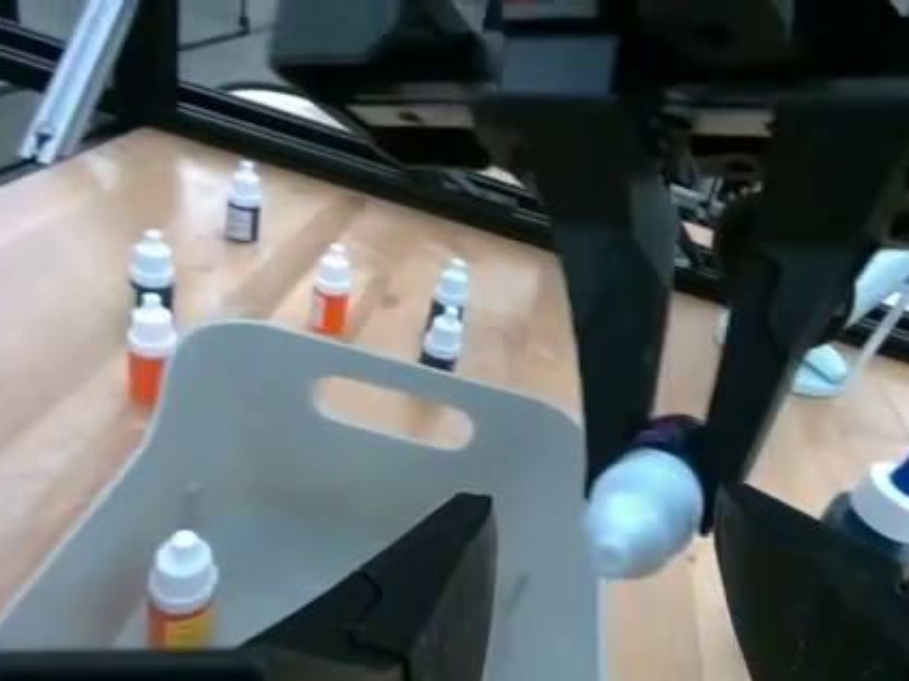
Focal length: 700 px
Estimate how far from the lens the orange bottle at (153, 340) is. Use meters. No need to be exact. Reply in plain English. From where the picture was taken, the orange bottle at (153, 340) is about 0.29 m away.
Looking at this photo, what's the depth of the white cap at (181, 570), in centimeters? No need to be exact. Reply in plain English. The white cap at (181, 570) has a depth from the camera of 20 cm.
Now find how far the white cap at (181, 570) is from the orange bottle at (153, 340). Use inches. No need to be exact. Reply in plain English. The straight-line distance between the orange bottle at (153, 340) and the white cap at (181, 570) is 5 in.
